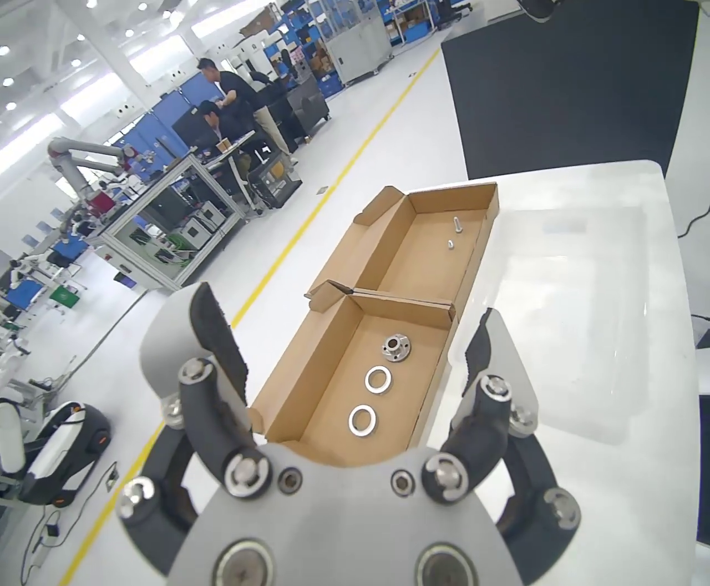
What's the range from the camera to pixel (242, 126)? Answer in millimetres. About 3045 mm.
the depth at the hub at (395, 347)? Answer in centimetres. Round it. I'd estimate 48 cm.
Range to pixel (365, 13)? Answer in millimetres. Looks like 4512 mm.
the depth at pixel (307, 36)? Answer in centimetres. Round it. Roughly 487 cm.
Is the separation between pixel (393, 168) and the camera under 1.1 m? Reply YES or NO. NO
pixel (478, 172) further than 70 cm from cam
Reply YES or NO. YES
